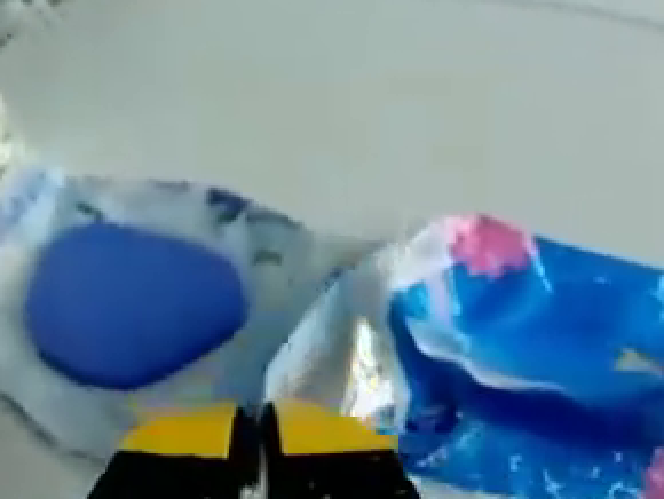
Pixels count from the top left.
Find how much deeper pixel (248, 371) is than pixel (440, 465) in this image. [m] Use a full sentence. How much farther pixel (248, 371) is than pixel (440, 465) from the camera: 0.030m.
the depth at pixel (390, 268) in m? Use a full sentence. From where the picture was taken, pixel (390, 268) is about 0.141m away.
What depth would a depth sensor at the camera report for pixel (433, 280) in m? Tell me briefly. The camera depth at pixel (433, 280) is 0.151m.
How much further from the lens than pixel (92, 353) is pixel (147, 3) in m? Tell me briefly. The front-to-back separation from pixel (92, 353) back to pixel (147, 3) is 0.247m.
